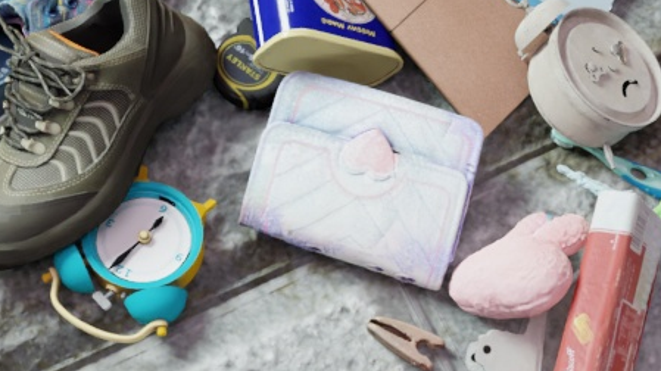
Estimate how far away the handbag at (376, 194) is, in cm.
99.8
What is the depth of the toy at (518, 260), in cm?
98.7
